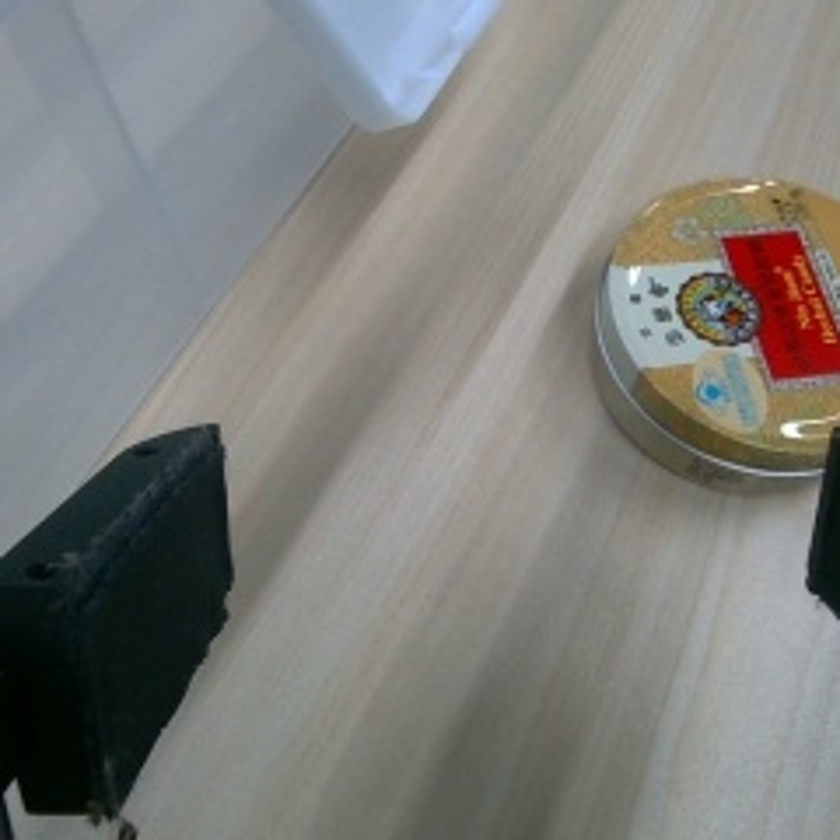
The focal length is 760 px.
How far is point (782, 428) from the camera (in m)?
0.146
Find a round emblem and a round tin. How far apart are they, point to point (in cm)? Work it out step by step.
Round emblem: at (715, 302), depth ≈ 15.8 cm
Round tin: at (761, 313), depth ≈ 15.8 cm
Difference in the image plane ≈ 1.0 cm
Depth difference = 15.8 - 15.8 = 0.0 cm
Distance = √(difference in the image plane² + depth difference²) = √(1.0² + 0.0²) = 1.0 cm
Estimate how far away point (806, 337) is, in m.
0.155
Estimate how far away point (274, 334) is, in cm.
17.9
